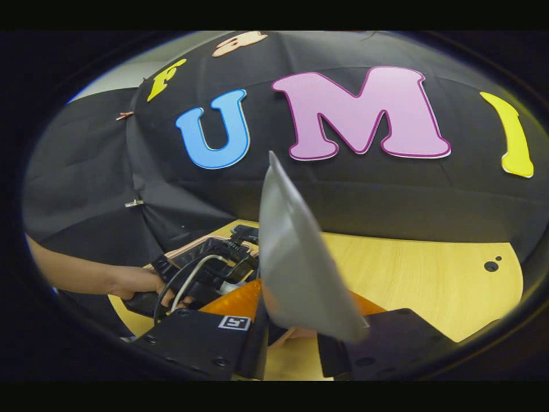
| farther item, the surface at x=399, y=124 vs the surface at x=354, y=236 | the surface at x=354, y=236 |
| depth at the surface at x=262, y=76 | 35.4 cm |
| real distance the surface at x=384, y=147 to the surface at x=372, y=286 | 33.0 cm |
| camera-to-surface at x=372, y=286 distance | 30.7 cm |
